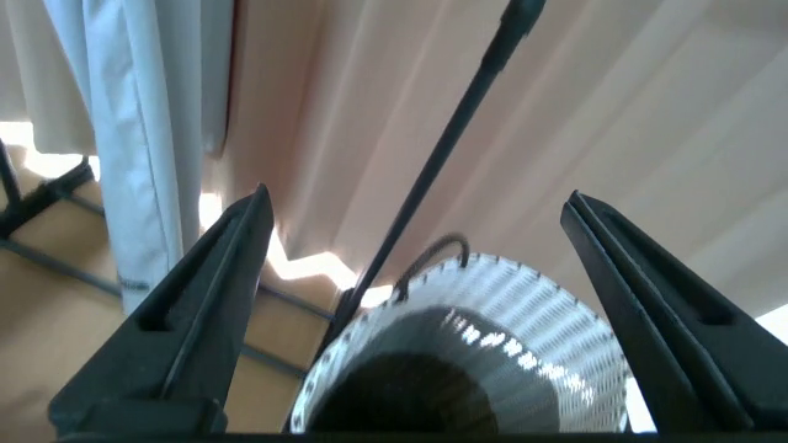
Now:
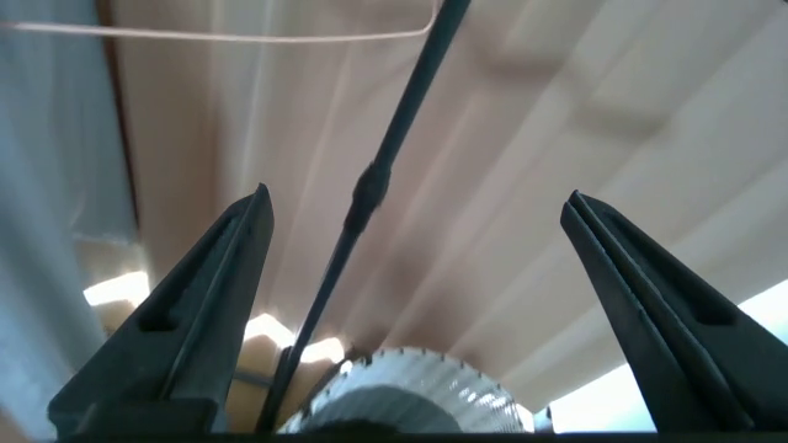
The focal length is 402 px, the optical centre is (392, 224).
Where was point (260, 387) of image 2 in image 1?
[321, 319]
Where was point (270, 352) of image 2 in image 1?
[330, 292]
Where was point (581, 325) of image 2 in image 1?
hidden
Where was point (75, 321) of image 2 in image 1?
[189, 136]
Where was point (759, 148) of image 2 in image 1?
out of view
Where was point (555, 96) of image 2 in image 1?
out of view
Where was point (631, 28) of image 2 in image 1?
out of view
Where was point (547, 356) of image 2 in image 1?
hidden
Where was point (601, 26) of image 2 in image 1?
out of view
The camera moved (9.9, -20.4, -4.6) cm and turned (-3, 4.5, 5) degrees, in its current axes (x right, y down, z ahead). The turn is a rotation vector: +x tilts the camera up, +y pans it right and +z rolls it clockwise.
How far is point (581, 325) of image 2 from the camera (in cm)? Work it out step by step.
Match in image 1: hidden, so can't triangulate
Depth ≈ 85.6 cm
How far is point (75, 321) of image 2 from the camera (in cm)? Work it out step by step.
Match in image 1: (189, 136)
Lens distortion: small
Corrected for the turn = (189, 136) rotated by (3, -4.5, -5) degrees = (136, 130)
Disparity in y = 130 - 321 = -191 px
Pixels from centre = 130 - 224 = -94 px
Depth = (focal length * move down - pixels from centre * move ahead) / disparity = (402 * (-20.4) - (-94) * (-4.6)) / (-191) = (-8200.8 - 432.4) / (-191) = -8633.2 / (-191) = 45.2 cm
